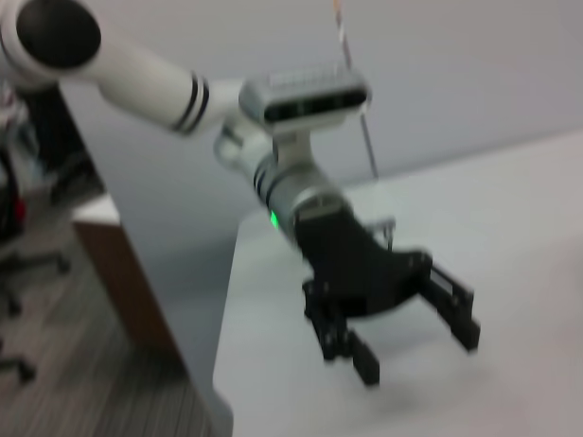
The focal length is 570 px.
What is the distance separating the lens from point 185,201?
2.879 feet

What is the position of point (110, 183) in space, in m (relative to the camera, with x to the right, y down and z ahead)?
(-0.273, -0.052, 0.869)

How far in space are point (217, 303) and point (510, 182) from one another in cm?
49.7

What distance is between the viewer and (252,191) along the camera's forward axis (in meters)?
0.869

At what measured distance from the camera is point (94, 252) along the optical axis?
1816mm

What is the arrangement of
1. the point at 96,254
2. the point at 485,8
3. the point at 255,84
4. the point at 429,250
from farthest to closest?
the point at 96,254, the point at 485,8, the point at 429,250, the point at 255,84

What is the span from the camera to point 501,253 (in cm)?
56.8

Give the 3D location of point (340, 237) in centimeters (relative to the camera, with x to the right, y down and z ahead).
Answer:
(3.5, 1.4, 41.3)

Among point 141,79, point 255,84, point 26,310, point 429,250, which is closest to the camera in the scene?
point 255,84

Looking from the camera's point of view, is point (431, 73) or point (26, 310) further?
point (26, 310)

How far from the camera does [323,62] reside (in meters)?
0.793

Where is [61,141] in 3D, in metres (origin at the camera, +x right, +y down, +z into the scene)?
(-1.441, -0.483, 3.626)

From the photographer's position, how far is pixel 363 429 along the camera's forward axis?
15.82 inches

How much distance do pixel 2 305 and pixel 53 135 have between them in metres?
1.303

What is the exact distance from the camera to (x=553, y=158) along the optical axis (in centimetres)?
74.6

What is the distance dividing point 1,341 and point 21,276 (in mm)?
785

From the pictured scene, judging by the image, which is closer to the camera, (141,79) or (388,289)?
(388,289)

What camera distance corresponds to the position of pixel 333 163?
85.2cm

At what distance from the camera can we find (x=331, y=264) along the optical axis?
0.391 m

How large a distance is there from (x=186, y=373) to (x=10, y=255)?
1.517m

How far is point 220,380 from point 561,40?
2.074 feet

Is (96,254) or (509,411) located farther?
(96,254)

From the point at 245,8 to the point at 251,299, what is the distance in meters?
0.395
